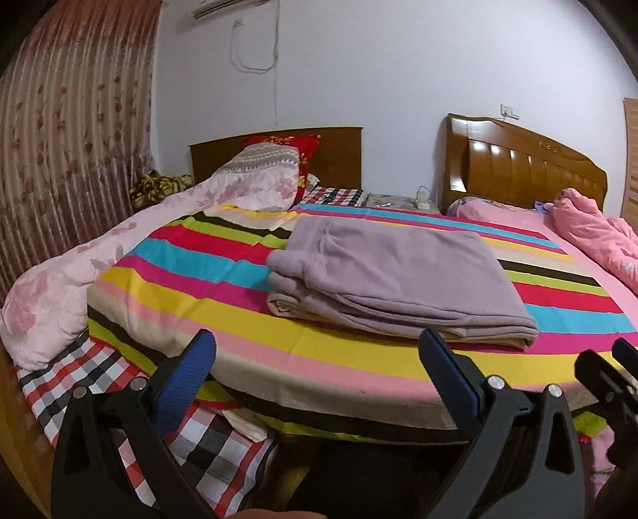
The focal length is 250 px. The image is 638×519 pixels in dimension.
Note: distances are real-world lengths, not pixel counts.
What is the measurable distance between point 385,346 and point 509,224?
3.620 feet

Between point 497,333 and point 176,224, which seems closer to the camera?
point 497,333

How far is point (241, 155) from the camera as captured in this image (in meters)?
1.47

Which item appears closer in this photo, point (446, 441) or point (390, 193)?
point (446, 441)

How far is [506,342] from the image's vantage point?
209 mm

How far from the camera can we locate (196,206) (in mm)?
1284

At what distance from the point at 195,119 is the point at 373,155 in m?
1.56

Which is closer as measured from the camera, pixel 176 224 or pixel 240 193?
pixel 176 224

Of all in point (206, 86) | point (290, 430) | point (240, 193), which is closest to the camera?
point (290, 430)

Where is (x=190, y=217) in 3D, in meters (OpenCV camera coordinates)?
(-0.324, -0.113, 0.557)

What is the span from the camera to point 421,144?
1.46 metres

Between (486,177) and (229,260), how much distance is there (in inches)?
63.83

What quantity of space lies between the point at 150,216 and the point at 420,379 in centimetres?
127.3

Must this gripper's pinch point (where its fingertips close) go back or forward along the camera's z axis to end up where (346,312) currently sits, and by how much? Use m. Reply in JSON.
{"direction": "forward", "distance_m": 0.118}

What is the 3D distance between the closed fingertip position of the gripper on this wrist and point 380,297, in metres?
0.13

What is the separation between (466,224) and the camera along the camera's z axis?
1.893 ft

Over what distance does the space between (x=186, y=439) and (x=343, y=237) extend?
0.42 meters

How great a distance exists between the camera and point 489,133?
1195mm

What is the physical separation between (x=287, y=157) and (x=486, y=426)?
4.831ft

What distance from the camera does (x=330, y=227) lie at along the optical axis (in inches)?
14.27

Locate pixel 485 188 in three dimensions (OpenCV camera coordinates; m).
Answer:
(1.098, -0.488, 1.295)

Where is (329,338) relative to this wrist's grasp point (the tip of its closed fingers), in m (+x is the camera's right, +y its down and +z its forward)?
(0.013, 0.046, 0.123)

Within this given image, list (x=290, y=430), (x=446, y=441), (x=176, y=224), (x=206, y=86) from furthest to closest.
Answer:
(x=206, y=86) > (x=176, y=224) > (x=290, y=430) > (x=446, y=441)

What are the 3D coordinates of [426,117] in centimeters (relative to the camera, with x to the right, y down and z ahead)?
(74.2, -99.6, 136.2)

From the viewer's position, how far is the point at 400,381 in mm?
198

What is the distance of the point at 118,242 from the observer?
61.5cm

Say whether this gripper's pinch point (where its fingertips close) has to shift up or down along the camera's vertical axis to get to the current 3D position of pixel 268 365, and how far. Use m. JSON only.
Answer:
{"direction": "down", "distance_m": 0.066}
